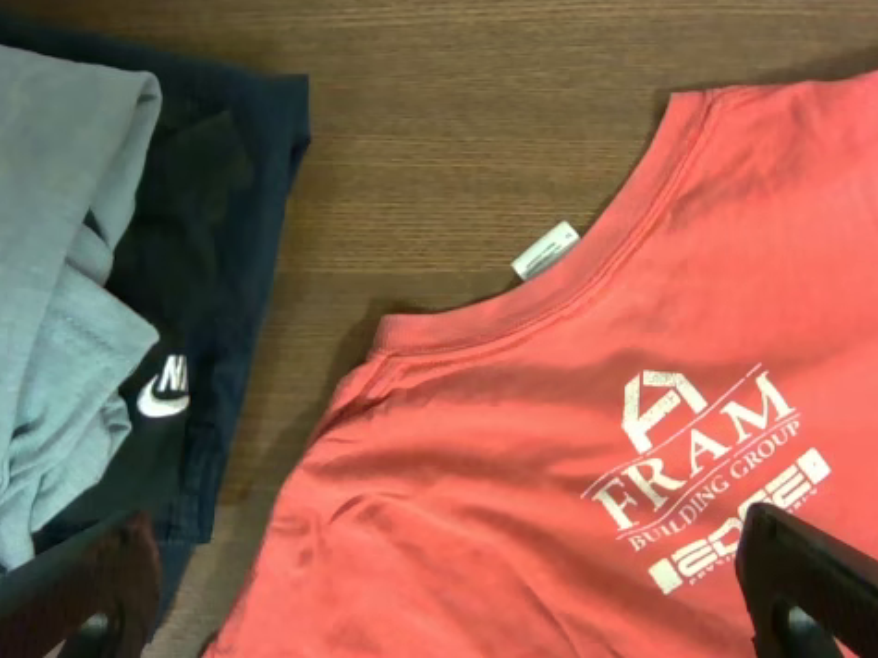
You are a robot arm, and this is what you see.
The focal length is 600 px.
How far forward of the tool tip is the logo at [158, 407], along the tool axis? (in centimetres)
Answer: The logo at [158, 407] is 12.6 cm ahead.
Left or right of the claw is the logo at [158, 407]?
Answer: The answer is left.
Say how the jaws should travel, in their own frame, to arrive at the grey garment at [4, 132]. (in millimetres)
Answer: In the end effector's own frame, reaching the grey garment at [4, 132] takes a move of 146 mm to the left, 44 mm up and 132 mm forward.
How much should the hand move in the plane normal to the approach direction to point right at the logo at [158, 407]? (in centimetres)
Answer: To line the gripper up with the logo at [158, 407] in its own frame, it should move 11.5 cm to the left and 6.0 cm down.
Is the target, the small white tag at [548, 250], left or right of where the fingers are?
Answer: Right, as far as I can tell.
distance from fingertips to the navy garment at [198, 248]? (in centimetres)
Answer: Close to 18.6 cm.
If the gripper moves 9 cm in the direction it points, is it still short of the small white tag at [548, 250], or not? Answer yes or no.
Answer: Yes
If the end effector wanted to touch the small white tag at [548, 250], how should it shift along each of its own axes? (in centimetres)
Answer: You'd move 4.6 cm to the right, 2.1 cm down and 20.0 cm forward.
